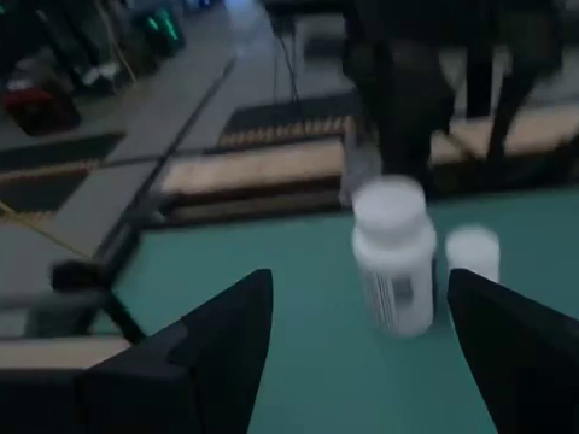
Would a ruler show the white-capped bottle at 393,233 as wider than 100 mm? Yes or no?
No
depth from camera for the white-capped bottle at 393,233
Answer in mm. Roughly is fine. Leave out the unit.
271
